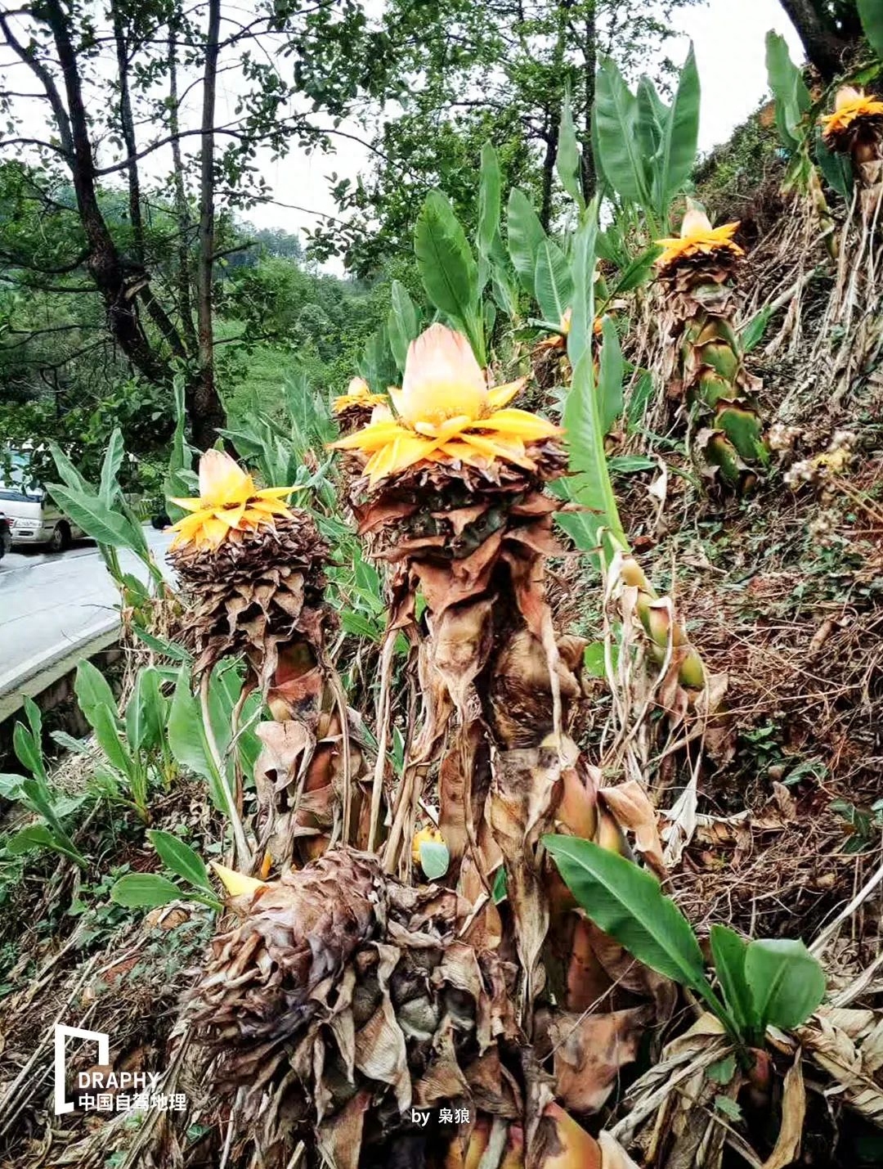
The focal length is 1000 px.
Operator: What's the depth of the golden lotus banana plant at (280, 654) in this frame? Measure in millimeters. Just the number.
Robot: 1267
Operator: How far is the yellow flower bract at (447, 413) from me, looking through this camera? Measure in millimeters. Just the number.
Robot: 957
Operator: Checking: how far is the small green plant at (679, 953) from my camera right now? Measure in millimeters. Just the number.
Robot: 943
